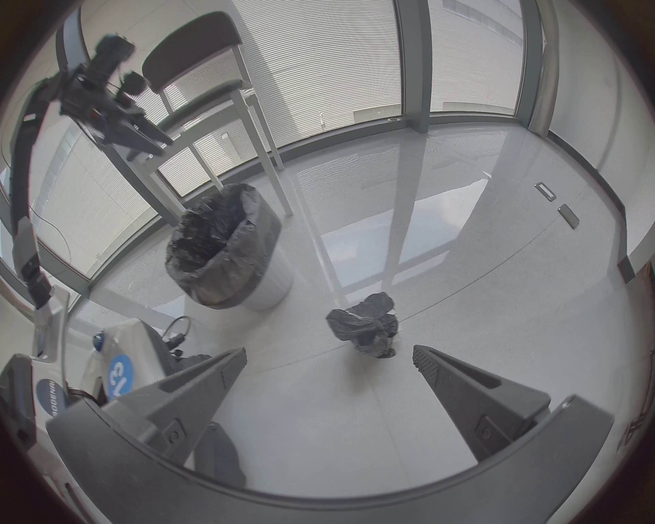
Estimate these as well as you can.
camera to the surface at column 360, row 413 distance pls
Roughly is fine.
The surface at column 360, row 413 sits about 0.29 m away.

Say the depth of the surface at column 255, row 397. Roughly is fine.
About 0.34 m.

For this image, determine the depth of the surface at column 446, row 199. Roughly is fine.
About 0.53 m from the camera.

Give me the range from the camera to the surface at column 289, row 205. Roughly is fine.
0.59 m, roughly.

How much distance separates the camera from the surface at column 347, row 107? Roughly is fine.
Around 0.76 m.

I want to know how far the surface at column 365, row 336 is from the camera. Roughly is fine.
Estimated at 0.25 m.

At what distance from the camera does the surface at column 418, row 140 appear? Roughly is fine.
It's about 0.78 m away.

